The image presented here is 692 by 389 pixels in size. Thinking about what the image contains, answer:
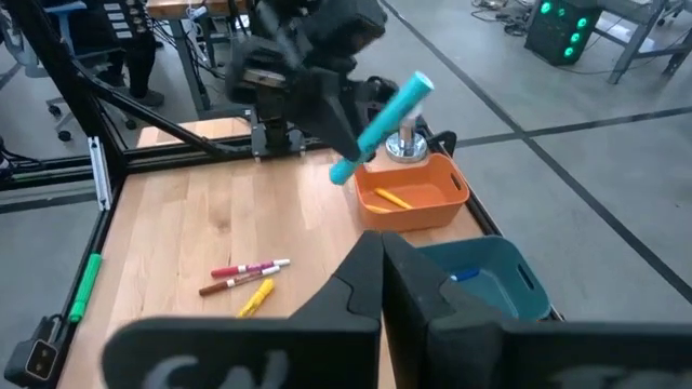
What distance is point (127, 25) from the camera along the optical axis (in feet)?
5.819

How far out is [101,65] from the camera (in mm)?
2024

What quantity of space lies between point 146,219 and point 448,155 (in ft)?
2.199

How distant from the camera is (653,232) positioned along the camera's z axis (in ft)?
5.571

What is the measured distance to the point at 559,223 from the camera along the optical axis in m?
1.746

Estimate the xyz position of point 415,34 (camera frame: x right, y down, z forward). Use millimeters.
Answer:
(790, -1664, 3681)

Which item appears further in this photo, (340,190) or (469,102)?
(469,102)

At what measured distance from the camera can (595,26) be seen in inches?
112.84

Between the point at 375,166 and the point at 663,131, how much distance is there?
2620mm

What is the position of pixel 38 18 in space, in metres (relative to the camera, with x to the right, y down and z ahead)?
(-0.483, -0.274, 0.550)

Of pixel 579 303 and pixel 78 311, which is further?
pixel 579 303

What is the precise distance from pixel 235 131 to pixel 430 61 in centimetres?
269.3

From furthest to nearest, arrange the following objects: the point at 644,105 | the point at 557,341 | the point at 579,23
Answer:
the point at 579,23 > the point at 644,105 > the point at 557,341

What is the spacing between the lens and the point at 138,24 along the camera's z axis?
5.861 feet

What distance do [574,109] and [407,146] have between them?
2.376 metres

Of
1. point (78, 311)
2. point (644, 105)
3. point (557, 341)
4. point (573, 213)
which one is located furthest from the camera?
point (644, 105)

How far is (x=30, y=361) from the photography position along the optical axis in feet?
1.455

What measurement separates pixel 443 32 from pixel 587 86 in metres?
1.504

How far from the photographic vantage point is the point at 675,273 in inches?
59.99

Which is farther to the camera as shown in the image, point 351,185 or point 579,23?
point 579,23

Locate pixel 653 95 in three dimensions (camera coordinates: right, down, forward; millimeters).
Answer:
(2432, -739, 2681)

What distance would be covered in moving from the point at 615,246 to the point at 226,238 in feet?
5.953

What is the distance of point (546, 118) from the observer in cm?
245.7
